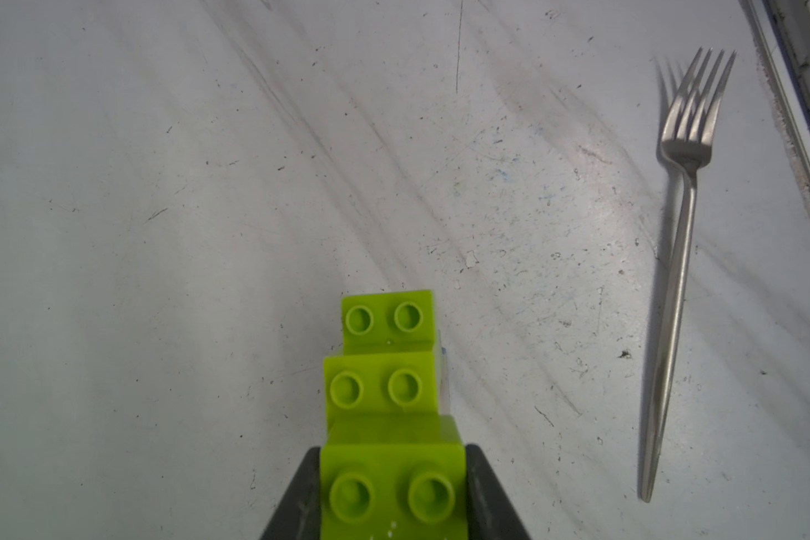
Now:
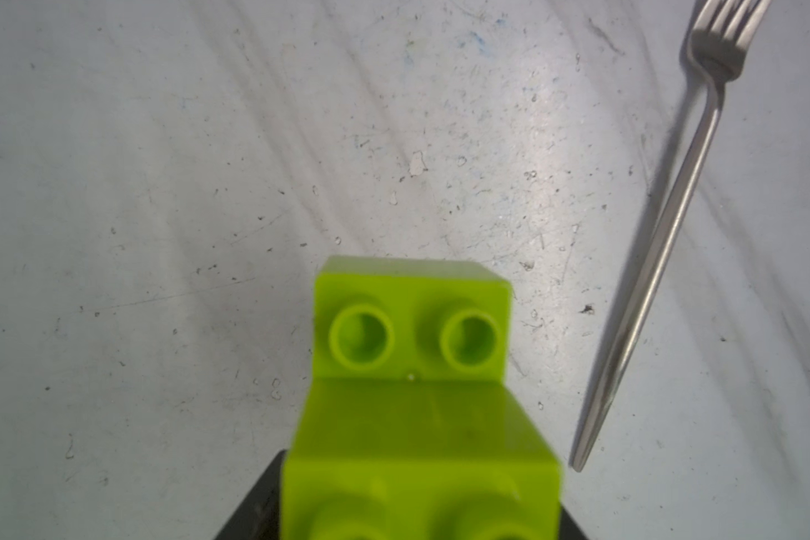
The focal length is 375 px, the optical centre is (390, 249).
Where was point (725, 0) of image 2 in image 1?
[683, 111]
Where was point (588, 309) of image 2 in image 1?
[625, 354]
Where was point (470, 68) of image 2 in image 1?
[499, 191]
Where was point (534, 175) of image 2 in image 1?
[559, 256]
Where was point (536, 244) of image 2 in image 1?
[569, 306]
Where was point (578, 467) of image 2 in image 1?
[646, 498]
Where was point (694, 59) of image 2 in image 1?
[668, 157]
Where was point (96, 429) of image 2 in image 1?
[271, 463]
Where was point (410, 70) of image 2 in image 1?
[458, 200]
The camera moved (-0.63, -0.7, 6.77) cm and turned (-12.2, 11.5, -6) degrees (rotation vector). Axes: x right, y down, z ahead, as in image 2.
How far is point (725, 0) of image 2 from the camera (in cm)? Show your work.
In image 1: (683, 111)
Lens distortion: small, but non-square pixels can throw off triangulation
Depth by eye ~ 14.7 cm
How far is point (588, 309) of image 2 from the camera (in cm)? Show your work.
In image 1: (625, 354)
Lens distortion: small
With the camera's turn undone = (625, 354) rotated by (12.2, -11.5, 6) degrees = (518, 283)
Disparity in x = 518 - 588 = -70 px
Pixels from centre = 518 - 390 = 128 px
Depth = (focal length * move right - pixels from centre * move ahead) / disparity = (375 * (-0.63) - 128 * 6.77) / (-70) = (-236.25 - 866.56) / (-70) = -1102.81 / (-70) = 15.8 cm
